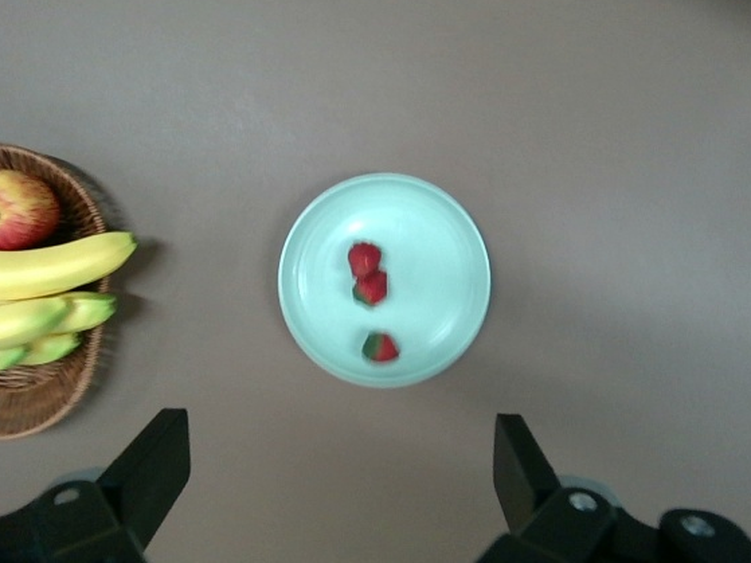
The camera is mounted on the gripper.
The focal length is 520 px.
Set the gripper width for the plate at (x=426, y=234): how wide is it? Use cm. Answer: The plate at (x=426, y=234): about 19.7 centimeters.
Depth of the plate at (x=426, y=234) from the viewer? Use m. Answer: Roughly 0.502 meters.
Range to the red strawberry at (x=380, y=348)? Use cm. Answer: Roughly 49.2 centimeters from the viewpoint.
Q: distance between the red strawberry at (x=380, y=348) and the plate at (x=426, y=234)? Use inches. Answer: I get 4.6 inches.
